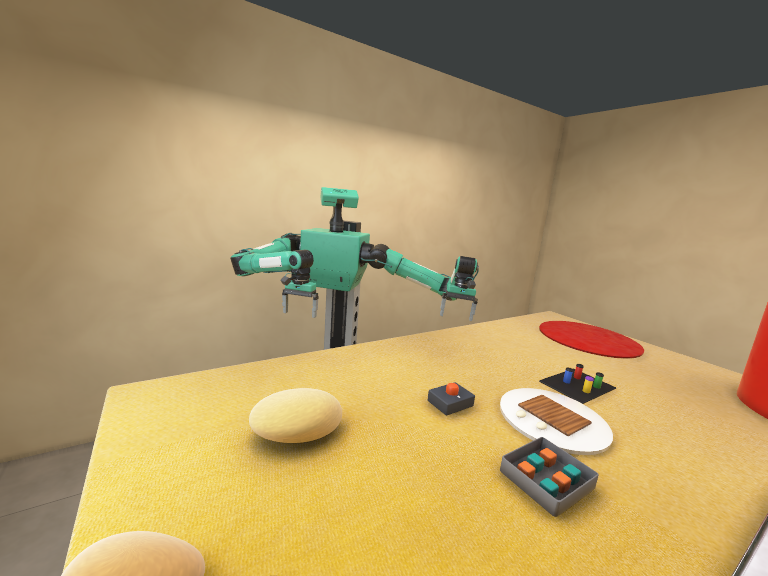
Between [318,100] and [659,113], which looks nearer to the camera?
[318,100]

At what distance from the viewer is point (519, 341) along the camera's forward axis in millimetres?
1817

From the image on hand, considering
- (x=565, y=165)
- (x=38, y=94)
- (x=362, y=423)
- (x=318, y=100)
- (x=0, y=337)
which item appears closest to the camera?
(x=362, y=423)

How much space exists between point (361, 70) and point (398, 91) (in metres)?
0.304

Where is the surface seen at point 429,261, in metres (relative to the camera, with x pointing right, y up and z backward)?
(0.390, 0.227, -2.930)

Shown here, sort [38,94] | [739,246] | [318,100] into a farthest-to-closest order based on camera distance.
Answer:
1. [739,246]
2. [318,100]
3. [38,94]

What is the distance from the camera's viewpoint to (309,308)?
7.997ft

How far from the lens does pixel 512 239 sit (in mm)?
3447

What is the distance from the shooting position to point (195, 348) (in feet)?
6.873

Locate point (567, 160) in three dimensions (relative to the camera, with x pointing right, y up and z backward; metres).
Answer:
(1.838, 1.277, -3.424)

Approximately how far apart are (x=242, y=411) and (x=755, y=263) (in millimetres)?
3347

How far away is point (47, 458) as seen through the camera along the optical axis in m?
1.786

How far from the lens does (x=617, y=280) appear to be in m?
3.115

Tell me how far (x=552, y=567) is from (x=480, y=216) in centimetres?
279.0

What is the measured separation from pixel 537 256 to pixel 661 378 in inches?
94.11

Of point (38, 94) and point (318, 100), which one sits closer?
point (38, 94)

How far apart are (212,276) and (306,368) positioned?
3.527 ft

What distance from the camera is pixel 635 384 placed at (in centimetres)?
144.4

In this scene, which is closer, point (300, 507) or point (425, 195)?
point (300, 507)

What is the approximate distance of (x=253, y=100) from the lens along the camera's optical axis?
6.332 feet

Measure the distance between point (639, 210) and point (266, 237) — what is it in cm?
305.8

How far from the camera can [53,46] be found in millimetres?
1478

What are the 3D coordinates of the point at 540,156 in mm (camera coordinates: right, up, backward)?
(1538, 1292, -3359)
